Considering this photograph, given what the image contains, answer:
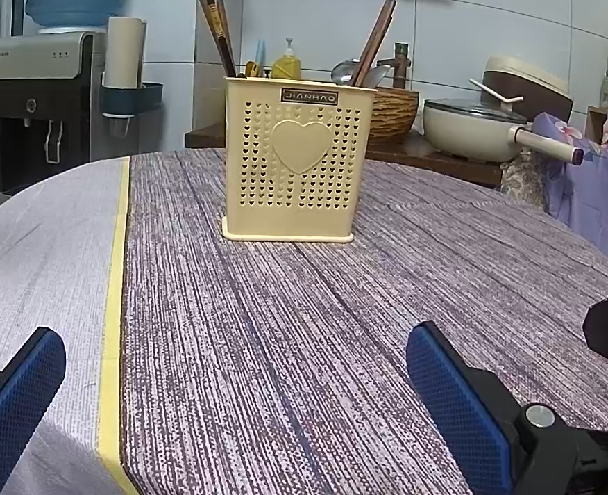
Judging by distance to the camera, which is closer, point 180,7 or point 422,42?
point 180,7

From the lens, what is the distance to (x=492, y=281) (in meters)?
0.381

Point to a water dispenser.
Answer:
(55, 116)

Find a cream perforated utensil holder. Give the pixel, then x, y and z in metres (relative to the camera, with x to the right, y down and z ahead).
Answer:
[298, 158], at (-0.005, -0.082, 0.389)

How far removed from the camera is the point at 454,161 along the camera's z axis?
3.148ft

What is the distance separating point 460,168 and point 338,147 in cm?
66.1

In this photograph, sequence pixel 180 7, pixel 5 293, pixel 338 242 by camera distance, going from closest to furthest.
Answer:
pixel 5 293 → pixel 338 242 → pixel 180 7

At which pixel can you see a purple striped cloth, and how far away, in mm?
(339, 331), 286 mm

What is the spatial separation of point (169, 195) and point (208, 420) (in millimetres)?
377

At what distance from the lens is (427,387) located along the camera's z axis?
0.107 m

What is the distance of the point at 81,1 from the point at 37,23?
0.616 feet

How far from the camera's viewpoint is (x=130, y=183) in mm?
550

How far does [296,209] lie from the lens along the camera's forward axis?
41.3cm

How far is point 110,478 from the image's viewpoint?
162 millimetres

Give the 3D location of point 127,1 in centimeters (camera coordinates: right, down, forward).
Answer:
(-46.6, -67.3, 95.0)

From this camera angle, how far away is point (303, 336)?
277mm

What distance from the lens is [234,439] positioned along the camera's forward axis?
0.616 feet

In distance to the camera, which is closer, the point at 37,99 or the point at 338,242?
the point at 338,242

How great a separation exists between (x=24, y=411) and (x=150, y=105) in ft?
3.293

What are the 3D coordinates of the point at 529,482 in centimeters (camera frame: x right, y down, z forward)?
(4.1, 4.1, 5.8)
